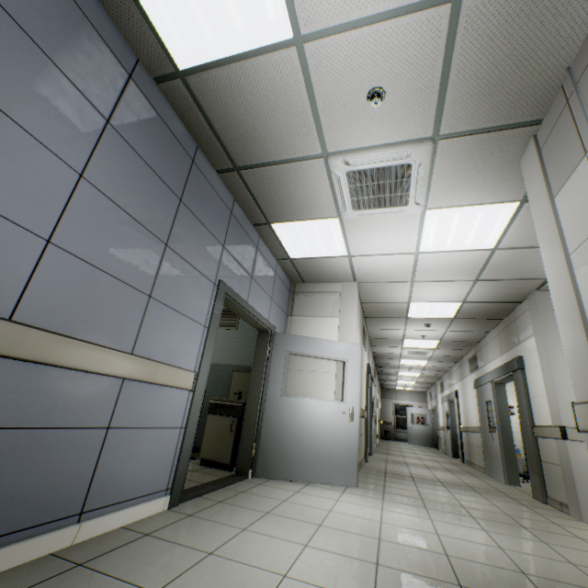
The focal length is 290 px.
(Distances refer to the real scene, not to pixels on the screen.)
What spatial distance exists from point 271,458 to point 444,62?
15.1 ft

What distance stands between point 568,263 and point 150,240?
3.11 metres

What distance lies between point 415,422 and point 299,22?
73.2 ft

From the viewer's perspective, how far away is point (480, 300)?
224 inches

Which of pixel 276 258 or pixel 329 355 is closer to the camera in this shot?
pixel 329 355

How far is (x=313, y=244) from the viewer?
14.8 feet

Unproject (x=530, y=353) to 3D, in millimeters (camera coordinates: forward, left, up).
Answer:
(5250, -4225, -1058)

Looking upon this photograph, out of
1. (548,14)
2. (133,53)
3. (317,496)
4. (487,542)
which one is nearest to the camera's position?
(548,14)

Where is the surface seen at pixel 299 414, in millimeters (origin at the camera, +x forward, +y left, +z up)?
(4324, -74, -1777)

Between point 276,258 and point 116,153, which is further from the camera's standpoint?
point 276,258

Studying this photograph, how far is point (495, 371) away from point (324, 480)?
16.1ft

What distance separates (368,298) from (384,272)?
1.21 meters

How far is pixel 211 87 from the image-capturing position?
2.44m

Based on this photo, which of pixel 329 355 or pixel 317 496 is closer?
pixel 317 496

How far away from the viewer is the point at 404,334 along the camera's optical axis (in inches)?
330

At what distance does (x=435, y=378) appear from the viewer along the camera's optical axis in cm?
1470

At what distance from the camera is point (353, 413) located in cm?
443

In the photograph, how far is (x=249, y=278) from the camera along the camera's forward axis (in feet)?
13.5

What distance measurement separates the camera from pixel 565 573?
220 cm

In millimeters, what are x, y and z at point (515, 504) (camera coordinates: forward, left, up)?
(4371, -3299, -3135)

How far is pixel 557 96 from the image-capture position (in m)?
2.19

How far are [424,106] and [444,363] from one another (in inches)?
424

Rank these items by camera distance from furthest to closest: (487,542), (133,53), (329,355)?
(329,355) > (487,542) > (133,53)
